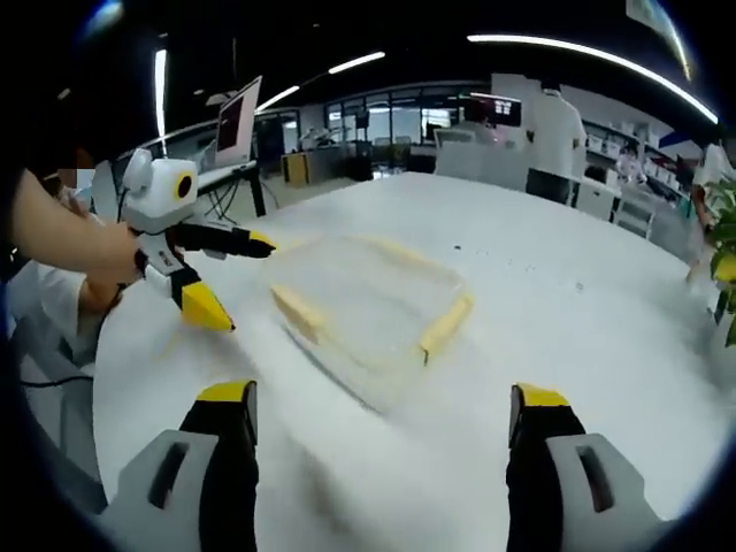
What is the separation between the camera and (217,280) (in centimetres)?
33.5

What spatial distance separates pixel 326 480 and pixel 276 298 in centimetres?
14.0

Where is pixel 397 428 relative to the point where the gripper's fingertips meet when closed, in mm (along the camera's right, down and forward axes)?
(4, 52, 25)

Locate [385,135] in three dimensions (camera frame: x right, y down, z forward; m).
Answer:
(0.188, -2.958, 4.363)

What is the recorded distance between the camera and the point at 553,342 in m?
0.200

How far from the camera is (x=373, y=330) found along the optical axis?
0.238m

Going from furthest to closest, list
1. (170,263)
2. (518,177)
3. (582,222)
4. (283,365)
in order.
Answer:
(518,177) → (582,222) → (283,365) → (170,263)

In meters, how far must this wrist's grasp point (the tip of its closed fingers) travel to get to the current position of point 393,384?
0.065

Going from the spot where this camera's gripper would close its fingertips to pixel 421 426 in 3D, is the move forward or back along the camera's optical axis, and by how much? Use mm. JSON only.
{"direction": "forward", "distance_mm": 25}

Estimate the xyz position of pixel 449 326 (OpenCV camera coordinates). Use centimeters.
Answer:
(4.5, 2.8, 14.4)

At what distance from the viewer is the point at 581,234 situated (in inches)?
17.25

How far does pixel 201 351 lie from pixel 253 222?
17.15 inches

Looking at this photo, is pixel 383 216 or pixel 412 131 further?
pixel 412 131

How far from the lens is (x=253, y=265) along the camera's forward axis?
367mm

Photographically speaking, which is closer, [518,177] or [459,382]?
[459,382]

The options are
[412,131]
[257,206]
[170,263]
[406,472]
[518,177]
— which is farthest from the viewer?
[412,131]

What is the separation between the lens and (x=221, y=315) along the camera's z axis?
0.153 metres

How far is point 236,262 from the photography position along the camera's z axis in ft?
1.246

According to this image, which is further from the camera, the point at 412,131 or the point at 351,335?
the point at 412,131

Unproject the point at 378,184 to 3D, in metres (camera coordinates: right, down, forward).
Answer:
(0.008, -0.333, 0.808)

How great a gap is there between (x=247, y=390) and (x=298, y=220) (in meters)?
0.499

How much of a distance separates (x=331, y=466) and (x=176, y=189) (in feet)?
0.878

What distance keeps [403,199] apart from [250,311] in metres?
0.495

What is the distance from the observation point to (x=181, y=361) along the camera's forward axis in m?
0.196

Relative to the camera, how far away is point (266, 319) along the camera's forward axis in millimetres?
256

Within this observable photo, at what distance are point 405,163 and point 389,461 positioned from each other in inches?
187.97

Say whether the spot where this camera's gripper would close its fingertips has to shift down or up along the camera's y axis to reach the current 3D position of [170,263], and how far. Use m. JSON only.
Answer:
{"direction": "up", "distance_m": 0.069}
